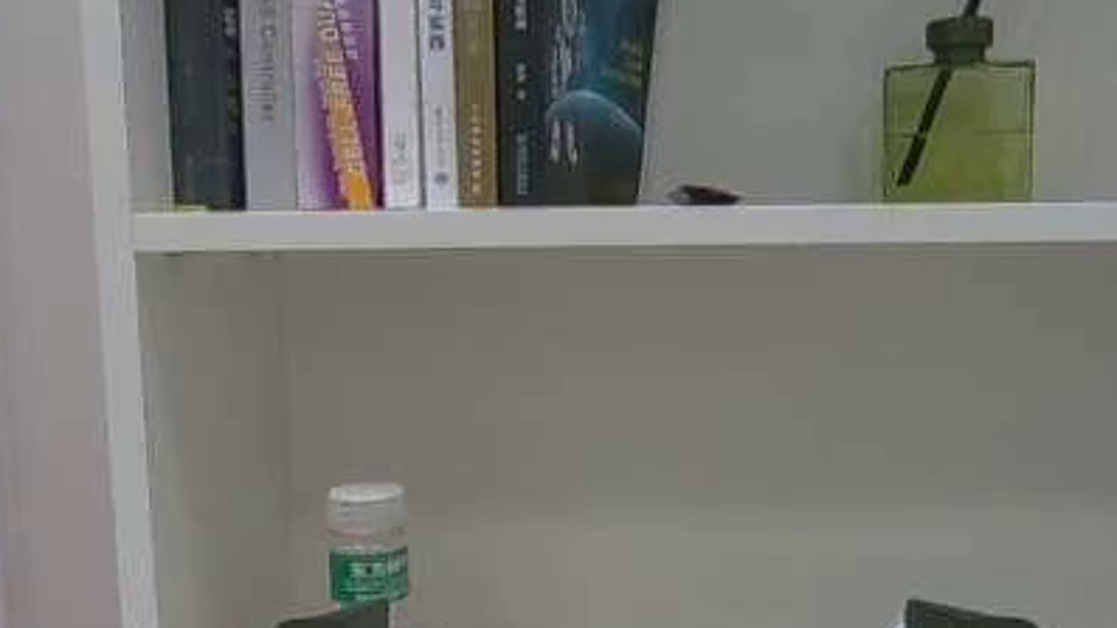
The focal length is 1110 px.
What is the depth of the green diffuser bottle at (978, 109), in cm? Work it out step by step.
True size ≈ 8.7 cm
Edges: (884, 109), (1031, 109)
Size in pixels = 1031 - 884 = 147 px
Depth = focal length · true size / size in pixels = 1110 · 8.7 / 147 = 65.7 cm
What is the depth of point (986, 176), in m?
0.686
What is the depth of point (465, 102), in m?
0.558
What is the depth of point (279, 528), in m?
0.757
